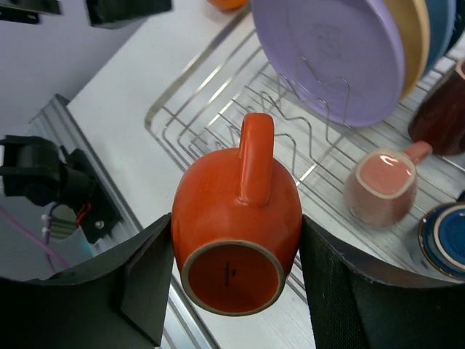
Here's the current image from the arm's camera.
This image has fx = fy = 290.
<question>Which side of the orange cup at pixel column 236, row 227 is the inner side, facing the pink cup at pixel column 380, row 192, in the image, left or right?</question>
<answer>right</answer>
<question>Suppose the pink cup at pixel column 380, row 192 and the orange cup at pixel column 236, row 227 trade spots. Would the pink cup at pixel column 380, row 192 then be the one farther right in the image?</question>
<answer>no</answer>
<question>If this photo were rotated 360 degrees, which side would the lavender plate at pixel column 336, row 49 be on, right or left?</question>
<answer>right</answer>
